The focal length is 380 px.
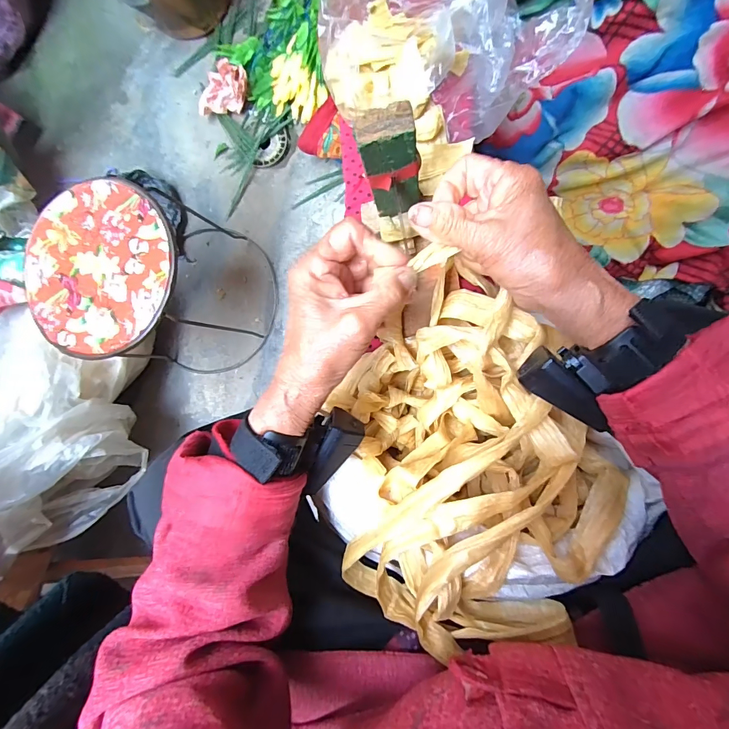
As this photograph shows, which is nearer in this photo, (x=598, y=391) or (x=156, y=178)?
(x=598, y=391)

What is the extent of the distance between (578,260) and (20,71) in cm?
140.7

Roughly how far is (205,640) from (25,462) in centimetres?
60.6

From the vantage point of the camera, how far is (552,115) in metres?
0.467

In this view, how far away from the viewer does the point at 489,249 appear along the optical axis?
8.86 inches

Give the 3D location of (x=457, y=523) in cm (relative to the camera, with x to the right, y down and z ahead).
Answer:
(7.3, 12.6, 30.0)

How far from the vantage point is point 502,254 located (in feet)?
0.731

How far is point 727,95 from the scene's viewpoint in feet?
1.385

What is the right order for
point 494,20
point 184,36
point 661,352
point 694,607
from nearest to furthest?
1. point 661,352
2. point 694,607
3. point 494,20
4. point 184,36

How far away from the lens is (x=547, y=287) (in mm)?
221

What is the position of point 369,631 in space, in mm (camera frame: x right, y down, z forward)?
(4, 238, 339)

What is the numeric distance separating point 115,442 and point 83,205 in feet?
1.379

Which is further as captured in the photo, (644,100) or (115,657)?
(644,100)

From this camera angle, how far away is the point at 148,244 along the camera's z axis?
58.8 cm

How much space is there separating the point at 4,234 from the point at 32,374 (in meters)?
0.419

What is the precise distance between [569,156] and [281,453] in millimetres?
520

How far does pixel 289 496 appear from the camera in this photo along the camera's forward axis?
0.890 ft

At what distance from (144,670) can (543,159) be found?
0.638 m

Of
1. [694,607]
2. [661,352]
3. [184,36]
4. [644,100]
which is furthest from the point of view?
[184,36]

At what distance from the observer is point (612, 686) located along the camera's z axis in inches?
7.95

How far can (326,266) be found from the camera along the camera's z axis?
23.4 cm

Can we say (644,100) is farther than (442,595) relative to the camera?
Yes

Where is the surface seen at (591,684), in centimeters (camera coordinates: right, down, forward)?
(11.8, 16.6, 19.7)
